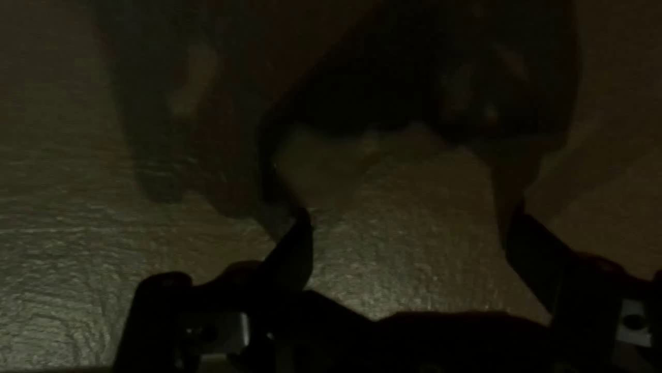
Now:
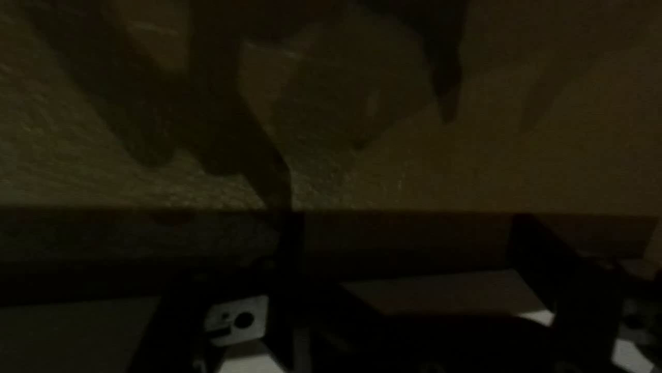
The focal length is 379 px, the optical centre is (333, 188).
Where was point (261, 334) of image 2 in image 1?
on the gripper
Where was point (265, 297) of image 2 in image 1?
on the gripper
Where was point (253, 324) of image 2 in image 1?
on the gripper
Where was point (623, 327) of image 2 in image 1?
on the gripper
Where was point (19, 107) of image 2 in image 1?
out of view
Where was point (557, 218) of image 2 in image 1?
hidden
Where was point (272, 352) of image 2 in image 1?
on the gripper
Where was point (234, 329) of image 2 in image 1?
on the gripper
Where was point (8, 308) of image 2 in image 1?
out of view
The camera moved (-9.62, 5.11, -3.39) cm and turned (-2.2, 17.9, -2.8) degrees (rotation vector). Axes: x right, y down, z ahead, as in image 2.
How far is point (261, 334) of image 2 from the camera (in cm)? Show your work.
Same point in image 1: it moves with the camera, so can't triangulate
Depth by eye ≈ 11.6 cm
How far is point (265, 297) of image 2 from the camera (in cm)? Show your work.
Same point in image 1: it moves with the camera, so can't triangulate
Depth by eye ≈ 10.8 cm
